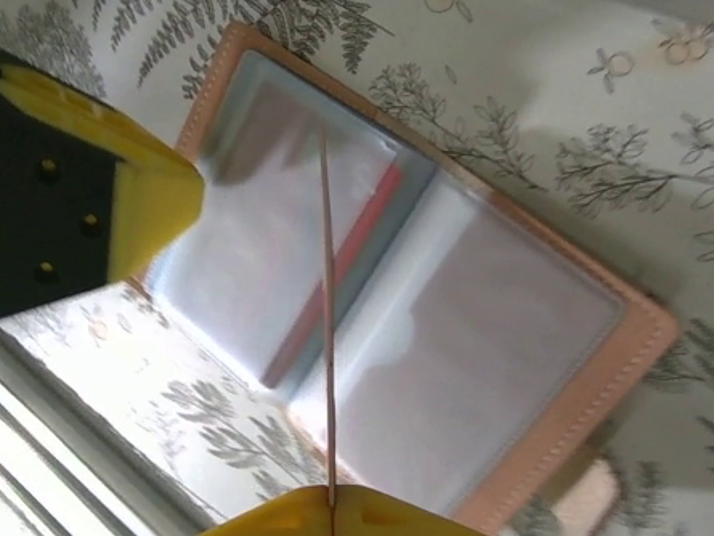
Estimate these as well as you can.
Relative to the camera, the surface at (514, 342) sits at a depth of 0.171 metres.
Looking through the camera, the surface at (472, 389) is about 0.177 metres away.
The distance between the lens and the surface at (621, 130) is 0.164 metres.
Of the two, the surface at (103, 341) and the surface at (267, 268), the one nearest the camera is the surface at (267, 268).
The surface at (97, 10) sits 0.231 metres from the camera.
